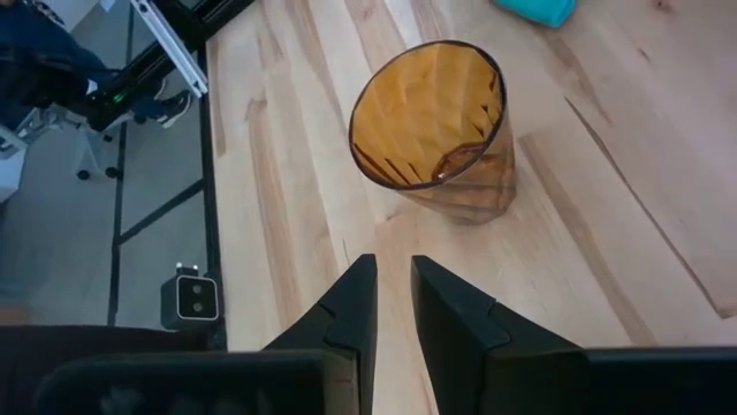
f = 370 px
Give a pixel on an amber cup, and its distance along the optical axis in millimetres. [438, 127], 274 millimetres
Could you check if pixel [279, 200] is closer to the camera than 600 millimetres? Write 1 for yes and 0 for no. 1
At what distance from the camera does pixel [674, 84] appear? around 247 millimetres
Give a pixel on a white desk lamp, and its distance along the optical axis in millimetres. can't see any white desk lamp
